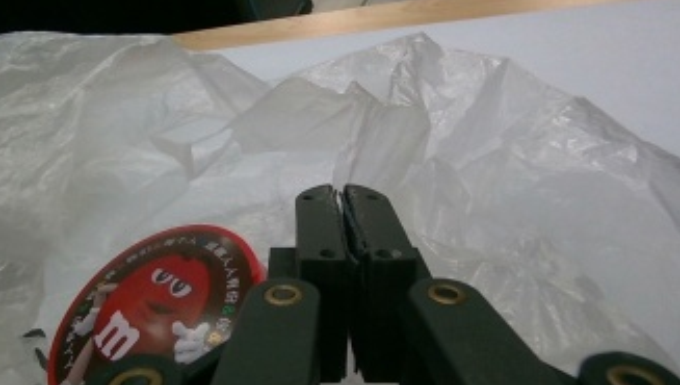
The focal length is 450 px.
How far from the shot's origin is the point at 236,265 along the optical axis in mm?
124

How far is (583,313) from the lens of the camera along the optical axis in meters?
0.15

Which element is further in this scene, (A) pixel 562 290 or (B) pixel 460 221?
(B) pixel 460 221

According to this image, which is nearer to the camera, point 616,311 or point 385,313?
point 385,313

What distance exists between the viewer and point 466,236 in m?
0.18

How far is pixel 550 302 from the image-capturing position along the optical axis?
149 millimetres

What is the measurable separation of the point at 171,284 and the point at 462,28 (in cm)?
29.3

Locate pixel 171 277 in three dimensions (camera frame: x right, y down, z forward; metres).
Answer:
(-0.047, 0.024, 0.124)

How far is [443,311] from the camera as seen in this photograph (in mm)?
69

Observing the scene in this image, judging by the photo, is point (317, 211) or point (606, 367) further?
point (317, 211)

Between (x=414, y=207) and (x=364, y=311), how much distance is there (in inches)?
4.58

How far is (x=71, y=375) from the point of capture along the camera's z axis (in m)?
0.09

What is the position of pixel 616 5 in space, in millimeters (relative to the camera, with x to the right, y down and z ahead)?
(177, -120, 304)

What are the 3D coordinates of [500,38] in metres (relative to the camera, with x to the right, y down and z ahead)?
(0.107, -0.103, 0.313)

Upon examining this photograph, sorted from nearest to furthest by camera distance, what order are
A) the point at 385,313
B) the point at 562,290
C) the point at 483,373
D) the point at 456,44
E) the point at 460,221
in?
the point at 483,373 → the point at 385,313 → the point at 562,290 → the point at 460,221 → the point at 456,44

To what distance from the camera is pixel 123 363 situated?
0.187 ft

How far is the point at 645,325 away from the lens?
0.468ft

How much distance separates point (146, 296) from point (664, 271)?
17.0 cm

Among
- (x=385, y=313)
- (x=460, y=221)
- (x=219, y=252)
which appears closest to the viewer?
(x=385, y=313)

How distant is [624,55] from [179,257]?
265 millimetres

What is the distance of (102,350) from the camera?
94mm

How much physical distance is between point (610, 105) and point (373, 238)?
0.21 meters

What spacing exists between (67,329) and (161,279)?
0.087ft
